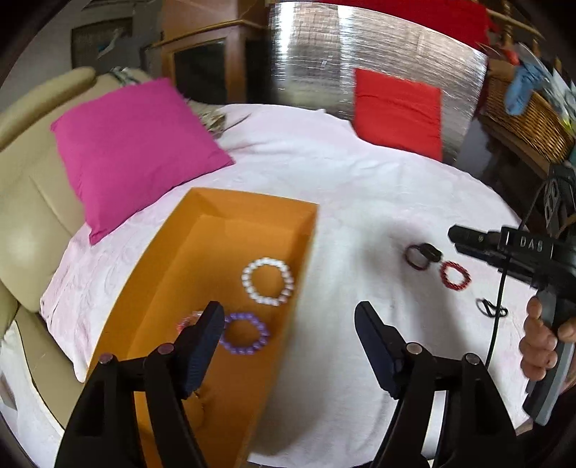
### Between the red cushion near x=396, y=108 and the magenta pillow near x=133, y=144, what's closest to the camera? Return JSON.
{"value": "magenta pillow"}

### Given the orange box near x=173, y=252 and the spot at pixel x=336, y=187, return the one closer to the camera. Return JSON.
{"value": "orange box near x=173, y=252"}

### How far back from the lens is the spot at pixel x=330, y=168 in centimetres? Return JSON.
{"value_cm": 50.5}

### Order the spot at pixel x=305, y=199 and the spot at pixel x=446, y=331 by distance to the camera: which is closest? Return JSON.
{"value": "spot at pixel x=446, y=331"}

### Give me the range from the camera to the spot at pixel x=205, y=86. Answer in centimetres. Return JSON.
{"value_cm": 73.5}

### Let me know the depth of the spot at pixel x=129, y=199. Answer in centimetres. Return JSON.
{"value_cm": 36.2}

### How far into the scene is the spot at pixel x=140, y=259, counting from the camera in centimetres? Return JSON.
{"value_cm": 23.7}

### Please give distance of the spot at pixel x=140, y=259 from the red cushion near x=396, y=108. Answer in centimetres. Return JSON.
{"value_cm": 96.8}

